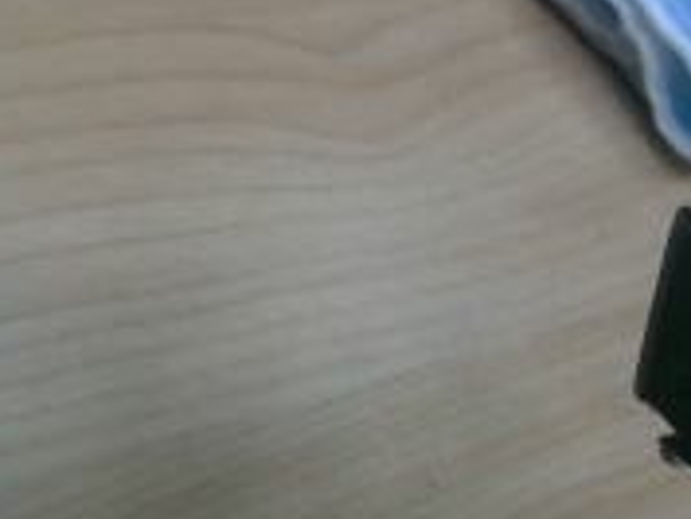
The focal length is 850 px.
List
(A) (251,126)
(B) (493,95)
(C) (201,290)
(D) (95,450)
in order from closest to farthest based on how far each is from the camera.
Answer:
(D) (95,450)
(C) (201,290)
(A) (251,126)
(B) (493,95)

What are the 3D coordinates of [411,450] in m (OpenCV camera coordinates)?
(0.010, 0.031, 0.145)

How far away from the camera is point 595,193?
7.72 inches

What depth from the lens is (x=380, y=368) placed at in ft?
0.50

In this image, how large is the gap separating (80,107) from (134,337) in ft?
0.16

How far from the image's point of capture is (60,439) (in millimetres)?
123

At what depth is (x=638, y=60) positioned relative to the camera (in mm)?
213

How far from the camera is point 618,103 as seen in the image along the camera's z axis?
217 millimetres

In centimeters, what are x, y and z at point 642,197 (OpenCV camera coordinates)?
(6.2, -1.4, 20.1)

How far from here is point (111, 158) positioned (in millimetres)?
154

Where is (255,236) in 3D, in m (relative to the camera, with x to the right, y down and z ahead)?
(-0.017, -0.004, 0.157)

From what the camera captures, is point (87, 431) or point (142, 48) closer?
point (87, 431)

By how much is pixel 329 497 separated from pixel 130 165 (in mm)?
68

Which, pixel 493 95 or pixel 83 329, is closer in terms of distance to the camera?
pixel 83 329

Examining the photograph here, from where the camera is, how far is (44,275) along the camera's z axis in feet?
0.45

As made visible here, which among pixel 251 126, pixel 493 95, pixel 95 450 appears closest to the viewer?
pixel 95 450

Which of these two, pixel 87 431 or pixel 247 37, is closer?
pixel 87 431

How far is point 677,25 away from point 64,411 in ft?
0.53

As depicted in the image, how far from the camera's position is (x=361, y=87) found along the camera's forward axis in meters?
0.19

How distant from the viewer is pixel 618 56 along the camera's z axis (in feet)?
0.72

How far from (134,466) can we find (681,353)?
75 mm

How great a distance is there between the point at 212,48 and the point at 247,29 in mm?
12

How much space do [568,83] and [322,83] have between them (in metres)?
0.06
